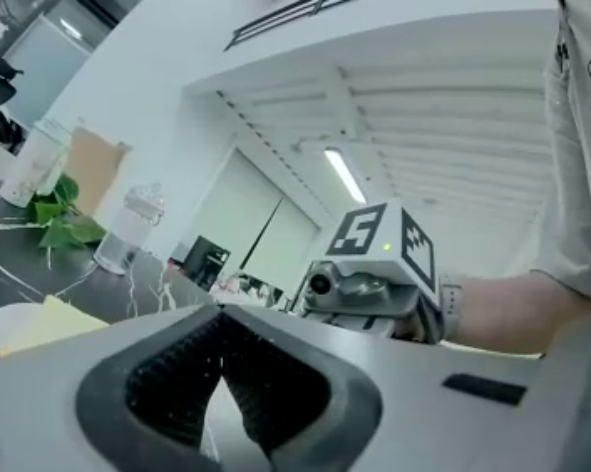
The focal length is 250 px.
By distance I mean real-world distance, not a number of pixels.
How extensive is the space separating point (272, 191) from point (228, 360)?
487.5cm

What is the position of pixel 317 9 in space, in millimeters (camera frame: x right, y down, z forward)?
(378, -2243, 2007)

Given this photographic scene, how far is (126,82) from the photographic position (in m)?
2.154

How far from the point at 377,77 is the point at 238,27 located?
2.487 meters

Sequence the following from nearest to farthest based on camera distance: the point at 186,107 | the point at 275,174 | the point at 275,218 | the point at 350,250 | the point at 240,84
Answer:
1. the point at 350,250
2. the point at 240,84
3. the point at 186,107
4. the point at 275,174
5. the point at 275,218

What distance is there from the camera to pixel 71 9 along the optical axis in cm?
145.3

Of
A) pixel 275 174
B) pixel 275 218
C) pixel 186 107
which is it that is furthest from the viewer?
pixel 275 218

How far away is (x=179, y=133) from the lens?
9.565 ft

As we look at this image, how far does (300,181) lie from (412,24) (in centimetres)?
397.3

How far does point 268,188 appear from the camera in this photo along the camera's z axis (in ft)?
15.703

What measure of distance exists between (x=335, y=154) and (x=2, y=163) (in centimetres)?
342.6

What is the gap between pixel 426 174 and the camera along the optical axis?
9.866 feet

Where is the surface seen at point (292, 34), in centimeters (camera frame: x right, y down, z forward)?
(7.4, -171.7, 179.8)

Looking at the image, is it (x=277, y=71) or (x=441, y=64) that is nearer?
(x=441, y=64)

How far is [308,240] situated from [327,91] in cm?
427.8

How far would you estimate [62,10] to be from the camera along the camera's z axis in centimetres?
138.9

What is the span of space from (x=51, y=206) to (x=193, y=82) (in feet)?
10.076

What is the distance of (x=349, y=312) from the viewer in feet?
0.646

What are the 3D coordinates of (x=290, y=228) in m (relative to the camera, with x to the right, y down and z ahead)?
(-0.103, -0.159, 5.606)

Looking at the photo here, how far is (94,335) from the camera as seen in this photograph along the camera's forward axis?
0.223 feet

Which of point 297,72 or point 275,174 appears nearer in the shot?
point 297,72

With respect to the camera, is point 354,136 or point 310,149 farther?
point 310,149

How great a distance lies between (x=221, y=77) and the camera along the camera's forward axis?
236.0 centimetres
